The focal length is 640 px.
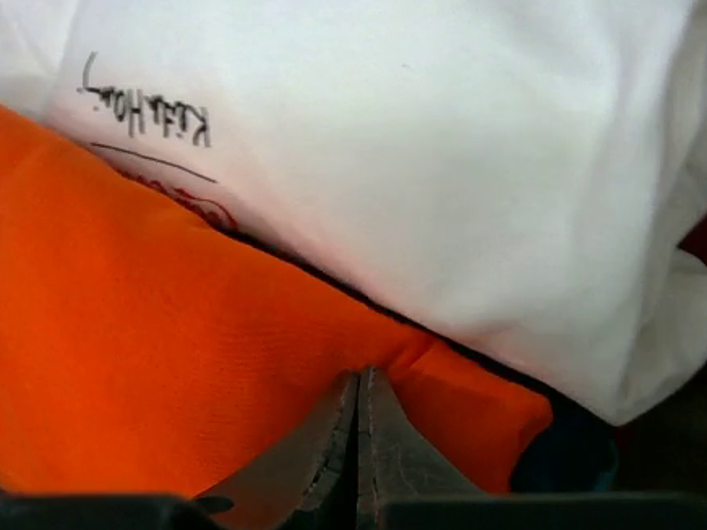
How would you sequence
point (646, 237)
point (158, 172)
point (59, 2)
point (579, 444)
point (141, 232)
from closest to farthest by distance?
1. point (646, 237)
2. point (579, 444)
3. point (141, 232)
4. point (158, 172)
5. point (59, 2)

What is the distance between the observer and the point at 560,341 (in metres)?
0.116

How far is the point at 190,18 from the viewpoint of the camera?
164mm

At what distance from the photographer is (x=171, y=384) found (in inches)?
5.62

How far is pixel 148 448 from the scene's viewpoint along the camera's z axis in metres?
0.143

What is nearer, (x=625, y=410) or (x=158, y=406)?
(x=625, y=410)

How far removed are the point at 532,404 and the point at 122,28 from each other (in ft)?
0.489

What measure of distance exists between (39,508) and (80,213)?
14.1 cm

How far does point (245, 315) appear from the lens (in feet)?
0.461

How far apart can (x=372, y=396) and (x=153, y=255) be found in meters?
0.066

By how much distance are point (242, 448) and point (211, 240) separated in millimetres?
49

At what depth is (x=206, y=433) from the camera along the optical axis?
0.139 metres

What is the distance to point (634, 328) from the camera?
0.361 feet

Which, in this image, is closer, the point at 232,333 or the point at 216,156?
the point at 232,333

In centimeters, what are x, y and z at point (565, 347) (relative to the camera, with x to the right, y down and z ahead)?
(3.9, 1.5, 11.7)

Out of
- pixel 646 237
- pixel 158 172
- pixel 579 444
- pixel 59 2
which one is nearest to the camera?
pixel 646 237

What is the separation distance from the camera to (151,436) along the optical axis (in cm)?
14.3

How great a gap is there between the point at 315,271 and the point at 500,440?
0.061 metres

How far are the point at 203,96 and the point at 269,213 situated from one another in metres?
0.034

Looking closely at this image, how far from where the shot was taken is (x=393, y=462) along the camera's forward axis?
0.290 feet

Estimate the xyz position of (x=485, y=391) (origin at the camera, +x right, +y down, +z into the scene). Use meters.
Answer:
(0.027, 0.026, 0.127)

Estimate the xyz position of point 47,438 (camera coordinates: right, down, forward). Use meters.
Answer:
(-0.073, 0.042, 0.154)
